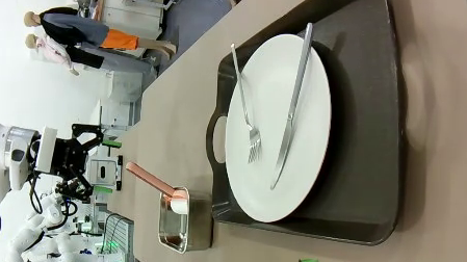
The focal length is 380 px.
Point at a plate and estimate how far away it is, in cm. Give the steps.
Location: (270, 71)
Opposite edges: (262, 220), (293, 35)
Size in the image = √((293 − 262)² + (220 − 35)²) = 188 px
True size ≈ 25.5 cm
Depth = focal length × true size / size in the image = 380 × 25.5 / 188 = 51.5 cm
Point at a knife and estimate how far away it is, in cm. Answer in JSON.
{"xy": [286, 138], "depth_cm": 47.9}
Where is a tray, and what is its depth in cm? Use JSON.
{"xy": [351, 205], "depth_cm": 38.6}
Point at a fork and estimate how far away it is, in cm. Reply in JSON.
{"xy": [254, 135], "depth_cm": 56.0}
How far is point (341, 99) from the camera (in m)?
0.41
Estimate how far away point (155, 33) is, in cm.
455.2
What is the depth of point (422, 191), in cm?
30.2
